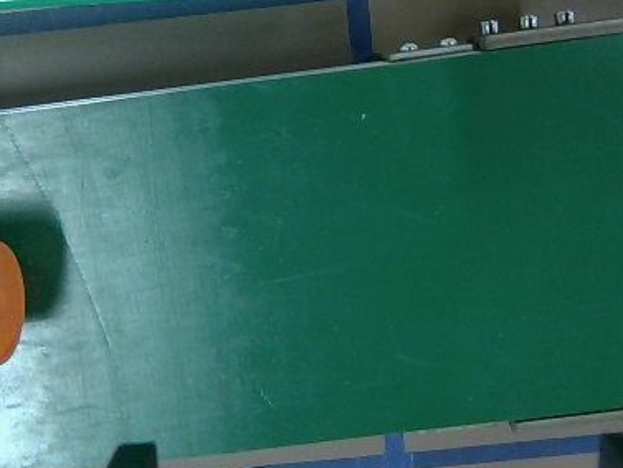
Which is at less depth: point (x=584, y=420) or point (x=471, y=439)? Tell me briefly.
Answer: Point (x=584, y=420) is closer to the camera.
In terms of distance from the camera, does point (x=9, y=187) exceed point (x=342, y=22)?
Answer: no
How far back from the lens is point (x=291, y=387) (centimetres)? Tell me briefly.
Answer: 31.3 cm or so.
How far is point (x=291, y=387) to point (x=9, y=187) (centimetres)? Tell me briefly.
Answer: It's about 13.5 cm.
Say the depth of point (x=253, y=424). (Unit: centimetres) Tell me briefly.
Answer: I'd say 31.7 cm.
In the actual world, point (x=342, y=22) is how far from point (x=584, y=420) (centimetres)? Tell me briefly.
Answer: Looks like 19.8 cm.
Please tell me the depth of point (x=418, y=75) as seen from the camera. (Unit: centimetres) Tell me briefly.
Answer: It's about 28.0 cm away.
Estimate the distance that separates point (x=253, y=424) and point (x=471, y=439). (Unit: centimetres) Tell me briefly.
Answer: Estimated: 13.6 cm.
